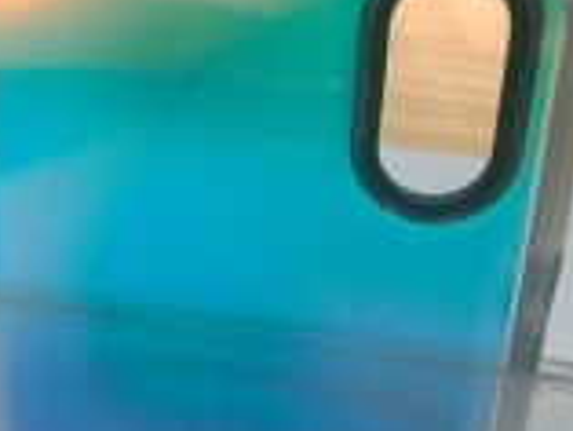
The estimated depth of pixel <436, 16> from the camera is 0.258 metres.
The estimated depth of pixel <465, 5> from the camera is 0.260 metres.
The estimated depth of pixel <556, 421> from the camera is 0.182 metres.
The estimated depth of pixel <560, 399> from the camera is 0.185 metres.
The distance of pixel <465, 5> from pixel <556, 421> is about 0.135 metres.
